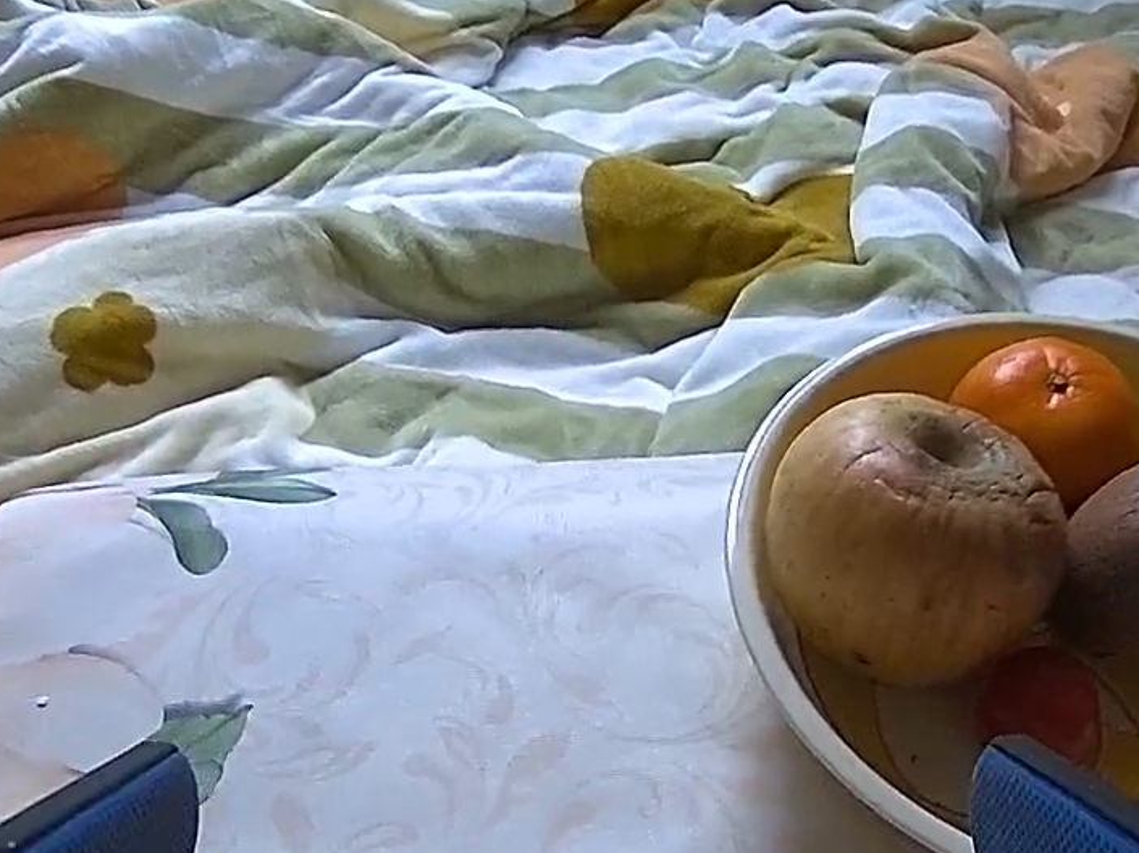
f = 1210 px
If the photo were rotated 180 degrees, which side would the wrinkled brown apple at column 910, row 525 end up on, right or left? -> left
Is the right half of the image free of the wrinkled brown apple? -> no
